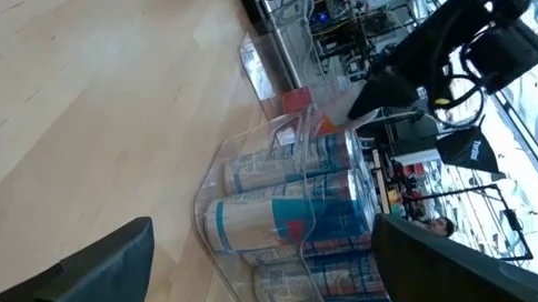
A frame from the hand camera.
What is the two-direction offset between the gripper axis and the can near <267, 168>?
right by 1.1 in / down by 2.5 in
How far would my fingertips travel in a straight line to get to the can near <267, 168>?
approximately 9.3 in
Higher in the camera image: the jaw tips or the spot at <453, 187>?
the spot at <453, 187>
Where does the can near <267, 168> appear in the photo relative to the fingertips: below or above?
above
